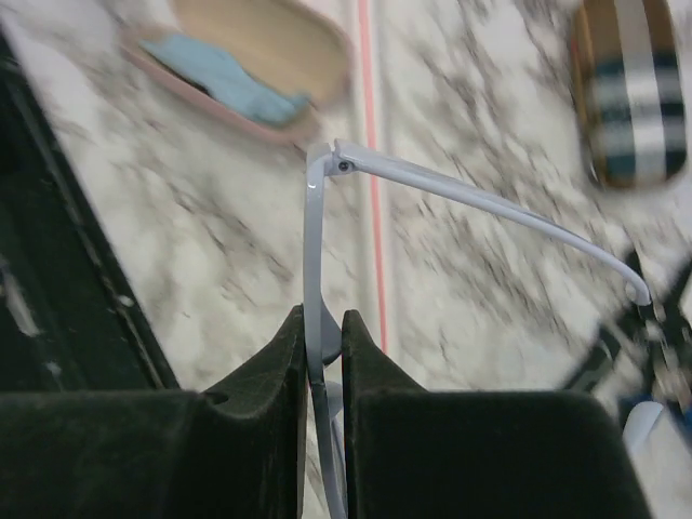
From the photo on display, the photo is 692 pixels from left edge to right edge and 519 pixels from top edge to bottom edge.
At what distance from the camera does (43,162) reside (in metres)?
0.35

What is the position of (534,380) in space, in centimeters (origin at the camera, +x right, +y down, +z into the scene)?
(13.6, 8.6, 30.9)

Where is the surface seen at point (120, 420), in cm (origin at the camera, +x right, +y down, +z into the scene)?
(-1.7, 1.2, 3.2)

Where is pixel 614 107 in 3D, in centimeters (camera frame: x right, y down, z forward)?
(18.3, -10.7, 28.9)

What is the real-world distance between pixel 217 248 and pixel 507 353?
235mm

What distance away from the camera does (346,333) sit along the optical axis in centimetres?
11.6

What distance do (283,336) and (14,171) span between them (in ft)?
1.21

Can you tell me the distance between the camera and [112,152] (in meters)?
0.35

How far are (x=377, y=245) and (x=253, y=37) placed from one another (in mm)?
204

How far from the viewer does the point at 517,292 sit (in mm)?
316

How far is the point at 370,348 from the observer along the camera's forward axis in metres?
0.10

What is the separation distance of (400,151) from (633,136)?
0.524ft

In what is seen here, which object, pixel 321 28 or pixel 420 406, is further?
pixel 321 28

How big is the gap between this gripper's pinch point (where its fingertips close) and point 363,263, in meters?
0.18

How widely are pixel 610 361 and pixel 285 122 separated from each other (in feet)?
0.96

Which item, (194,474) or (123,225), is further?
(123,225)

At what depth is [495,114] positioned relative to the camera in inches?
12.98

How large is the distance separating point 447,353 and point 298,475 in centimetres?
24.4

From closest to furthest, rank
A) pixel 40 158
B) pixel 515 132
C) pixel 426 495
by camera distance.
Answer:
pixel 426 495 → pixel 515 132 → pixel 40 158

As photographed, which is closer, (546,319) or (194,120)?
(546,319)

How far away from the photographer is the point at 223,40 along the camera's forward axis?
35.1 cm

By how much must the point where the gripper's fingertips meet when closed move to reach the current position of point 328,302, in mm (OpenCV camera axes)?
(-10, 11, 175)

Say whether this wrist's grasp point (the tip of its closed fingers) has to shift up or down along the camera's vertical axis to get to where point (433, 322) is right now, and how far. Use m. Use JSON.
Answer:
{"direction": "down", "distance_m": 0.026}

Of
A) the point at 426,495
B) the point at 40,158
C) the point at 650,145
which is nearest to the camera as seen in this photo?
the point at 426,495

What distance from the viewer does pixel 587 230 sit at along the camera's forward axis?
0.32 metres

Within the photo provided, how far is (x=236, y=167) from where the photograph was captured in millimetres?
340

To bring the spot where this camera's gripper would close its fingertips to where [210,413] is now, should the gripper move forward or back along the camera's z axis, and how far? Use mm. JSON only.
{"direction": "back", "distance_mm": 109}
